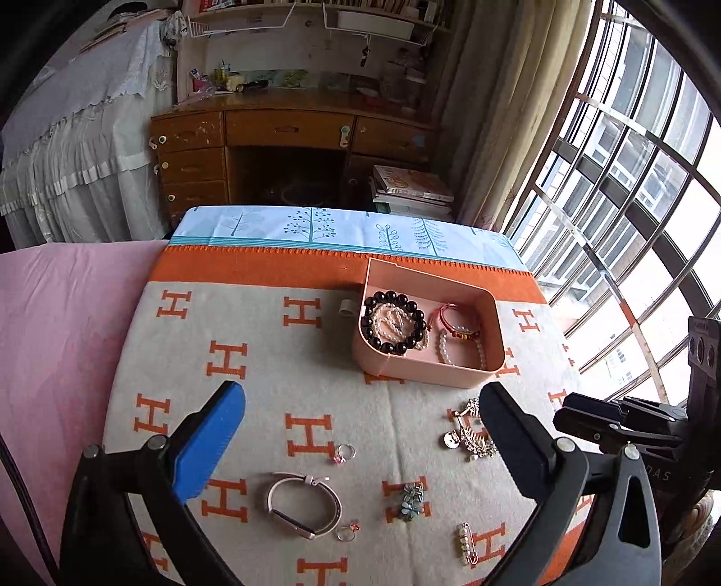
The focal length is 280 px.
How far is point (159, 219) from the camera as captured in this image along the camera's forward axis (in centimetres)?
108.3

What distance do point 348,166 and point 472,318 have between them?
86.5 centimetres

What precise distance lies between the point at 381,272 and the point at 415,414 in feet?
0.582

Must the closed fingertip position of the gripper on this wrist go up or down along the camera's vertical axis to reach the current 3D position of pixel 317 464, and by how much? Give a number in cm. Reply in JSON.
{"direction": "down", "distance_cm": 11.3}

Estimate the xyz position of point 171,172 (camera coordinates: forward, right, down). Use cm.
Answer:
(88.0, -79.5, -56.5)

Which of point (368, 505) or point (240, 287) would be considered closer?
point (368, 505)

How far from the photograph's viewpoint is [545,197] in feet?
2.260

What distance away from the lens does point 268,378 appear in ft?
0.886

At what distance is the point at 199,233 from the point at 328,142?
0.726 meters

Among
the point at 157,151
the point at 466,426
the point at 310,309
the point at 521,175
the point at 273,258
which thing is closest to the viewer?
the point at 466,426

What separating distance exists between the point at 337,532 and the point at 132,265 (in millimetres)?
630

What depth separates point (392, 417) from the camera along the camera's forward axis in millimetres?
267

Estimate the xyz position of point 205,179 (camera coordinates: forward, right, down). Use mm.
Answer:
(946, -641, -528)

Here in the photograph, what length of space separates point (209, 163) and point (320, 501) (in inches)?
45.91

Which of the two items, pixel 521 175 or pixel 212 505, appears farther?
pixel 521 175

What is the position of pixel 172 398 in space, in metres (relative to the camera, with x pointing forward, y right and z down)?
(0.230, -0.195, 0.097)

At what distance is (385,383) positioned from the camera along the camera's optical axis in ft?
0.953

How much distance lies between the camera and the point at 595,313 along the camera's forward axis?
52.7 centimetres

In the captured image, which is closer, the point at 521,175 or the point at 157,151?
the point at 521,175

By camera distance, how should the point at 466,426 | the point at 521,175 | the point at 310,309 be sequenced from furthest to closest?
the point at 521,175
the point at 310,309
the point at 466,426

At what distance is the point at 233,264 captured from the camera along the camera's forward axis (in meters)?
0.355

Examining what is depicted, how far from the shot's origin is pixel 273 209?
451 millimetres

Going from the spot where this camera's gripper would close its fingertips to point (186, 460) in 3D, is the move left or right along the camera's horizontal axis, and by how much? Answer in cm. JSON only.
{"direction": "left", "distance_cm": 5.0}

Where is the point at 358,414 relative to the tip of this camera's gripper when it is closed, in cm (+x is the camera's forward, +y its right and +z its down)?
(13.3, 0.0, 7.5)

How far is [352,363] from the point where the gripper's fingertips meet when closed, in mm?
171

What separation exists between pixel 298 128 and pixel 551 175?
89.7 centimetres

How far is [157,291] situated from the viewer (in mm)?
304
